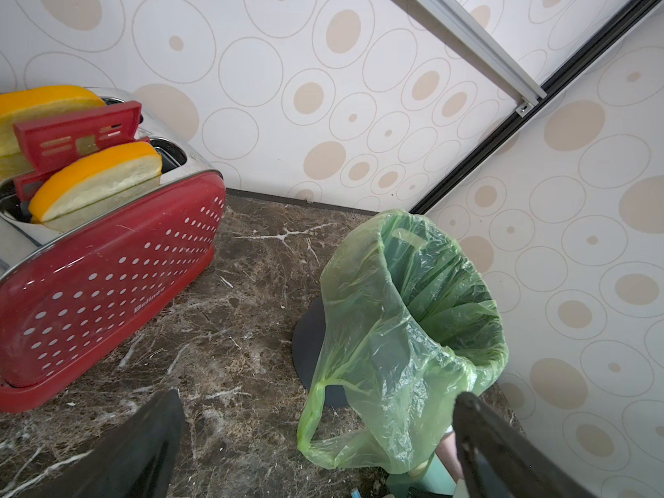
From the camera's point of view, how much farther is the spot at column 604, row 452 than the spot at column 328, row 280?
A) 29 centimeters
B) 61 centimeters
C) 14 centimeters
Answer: A
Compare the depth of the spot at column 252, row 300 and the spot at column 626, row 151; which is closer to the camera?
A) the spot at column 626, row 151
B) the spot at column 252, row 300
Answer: B
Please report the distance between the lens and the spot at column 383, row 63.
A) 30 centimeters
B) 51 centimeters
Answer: B
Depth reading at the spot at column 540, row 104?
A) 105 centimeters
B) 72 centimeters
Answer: B
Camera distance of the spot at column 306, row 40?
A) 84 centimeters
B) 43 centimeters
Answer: B
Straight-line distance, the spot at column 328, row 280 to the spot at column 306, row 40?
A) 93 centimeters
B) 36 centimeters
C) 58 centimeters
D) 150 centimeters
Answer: B
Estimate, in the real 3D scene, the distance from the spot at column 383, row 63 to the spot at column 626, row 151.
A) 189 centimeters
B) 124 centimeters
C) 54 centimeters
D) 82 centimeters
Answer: C
